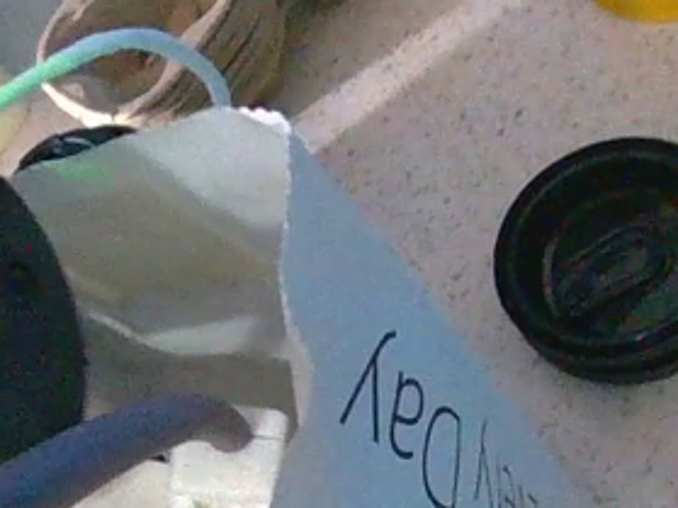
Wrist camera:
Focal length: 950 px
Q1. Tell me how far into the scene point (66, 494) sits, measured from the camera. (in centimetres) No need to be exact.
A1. 9

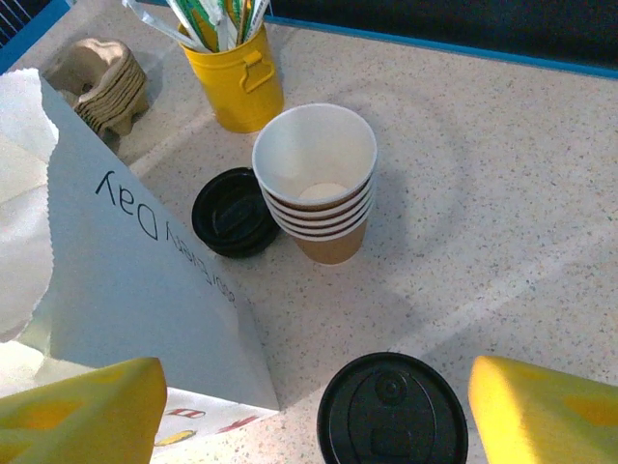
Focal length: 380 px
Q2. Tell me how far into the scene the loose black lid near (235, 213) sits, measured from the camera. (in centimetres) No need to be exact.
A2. 39

